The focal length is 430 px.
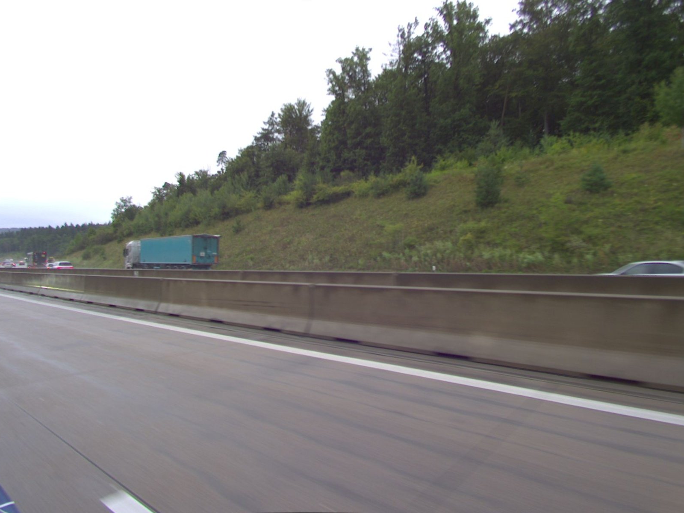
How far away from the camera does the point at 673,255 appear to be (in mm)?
23987

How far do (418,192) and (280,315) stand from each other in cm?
3492

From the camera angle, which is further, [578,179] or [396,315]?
[578,179]

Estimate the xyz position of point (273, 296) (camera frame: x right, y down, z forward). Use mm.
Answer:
(-1490, 847, 9180)

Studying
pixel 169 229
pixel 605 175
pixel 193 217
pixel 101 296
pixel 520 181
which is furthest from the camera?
pixel 169 229

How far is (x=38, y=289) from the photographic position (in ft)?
65.3

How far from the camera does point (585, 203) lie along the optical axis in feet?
102

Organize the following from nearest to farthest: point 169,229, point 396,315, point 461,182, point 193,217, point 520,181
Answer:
1. point 396,315
2. point 520,181
3. point 461,182
4. point 193,217
5. point 169,229

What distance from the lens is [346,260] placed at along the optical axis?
123 ft

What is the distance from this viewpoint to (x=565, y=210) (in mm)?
27971

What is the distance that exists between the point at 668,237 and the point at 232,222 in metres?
51.6

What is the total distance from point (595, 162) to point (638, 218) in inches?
383

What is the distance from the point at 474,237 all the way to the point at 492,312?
2719 cm

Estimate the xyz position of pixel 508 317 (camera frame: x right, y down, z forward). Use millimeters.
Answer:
(2331, 836, 6237)

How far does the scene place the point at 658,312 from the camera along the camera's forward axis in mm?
5245

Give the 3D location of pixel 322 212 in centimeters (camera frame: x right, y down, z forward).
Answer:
(-231, -507, 5029)

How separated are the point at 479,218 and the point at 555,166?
8.90 meters

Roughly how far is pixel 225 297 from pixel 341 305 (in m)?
3.67

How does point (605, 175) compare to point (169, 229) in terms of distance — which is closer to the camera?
point (605, 175)

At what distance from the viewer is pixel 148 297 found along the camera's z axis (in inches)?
495

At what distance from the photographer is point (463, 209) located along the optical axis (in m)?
36.3

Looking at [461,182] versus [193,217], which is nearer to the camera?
[461,182]

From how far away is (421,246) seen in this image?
34.5m
